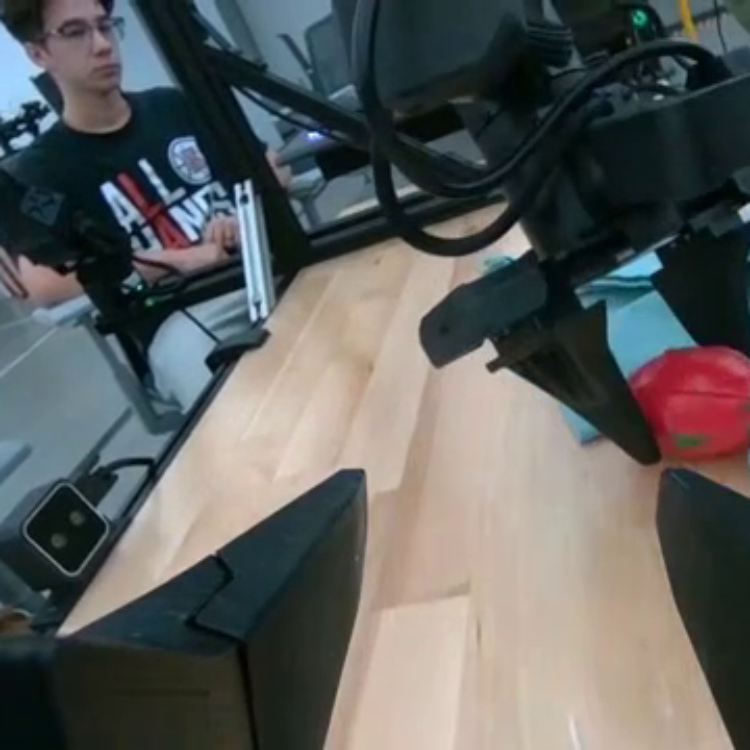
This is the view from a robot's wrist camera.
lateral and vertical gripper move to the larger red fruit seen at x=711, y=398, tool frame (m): right: 0.096; down: 0.052
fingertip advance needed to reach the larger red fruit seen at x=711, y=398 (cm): 16.6
